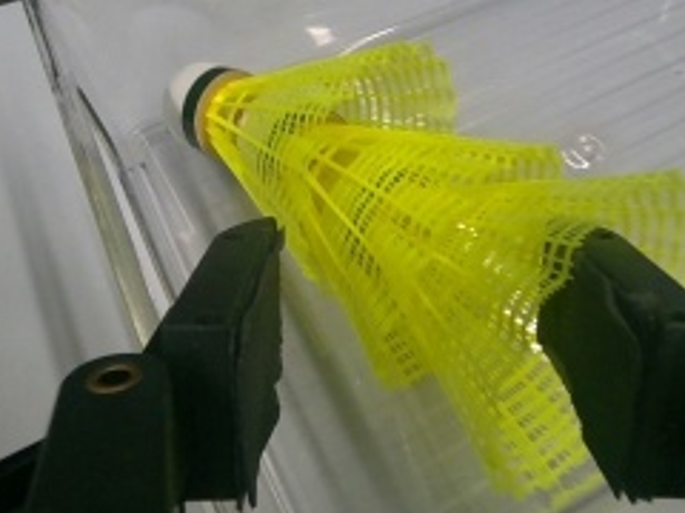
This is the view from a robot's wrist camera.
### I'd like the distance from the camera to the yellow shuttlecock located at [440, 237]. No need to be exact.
About 99 mm

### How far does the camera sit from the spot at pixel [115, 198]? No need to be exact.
About 194 mm

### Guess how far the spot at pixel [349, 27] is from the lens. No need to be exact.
About 222 mm

